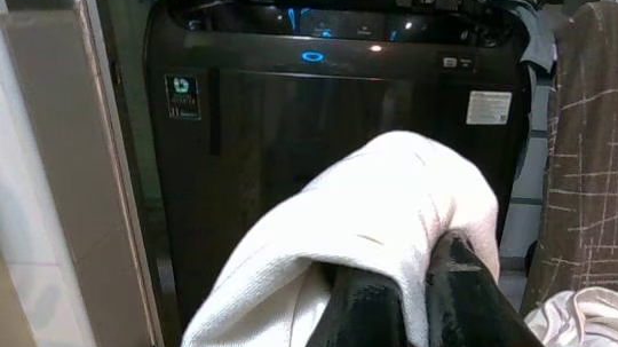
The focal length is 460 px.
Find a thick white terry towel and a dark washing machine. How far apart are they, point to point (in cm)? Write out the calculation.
Thick white terry towel: pixel (374, 213), depth ≈ 8.2 cm
Dark washing machine: pixel (276, 75), depth ≈ 62.4 cm
Offset in the image plane ≈ 23.6 cm
Depth offset = 62.4 - 8.2 = 54.2 cm
Distance = √(offset in the image plane² + depth offset²) = √(23.6² + 54.2²) = 59.1 cm
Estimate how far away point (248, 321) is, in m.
0.08
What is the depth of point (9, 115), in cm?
47.2
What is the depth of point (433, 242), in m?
0.09
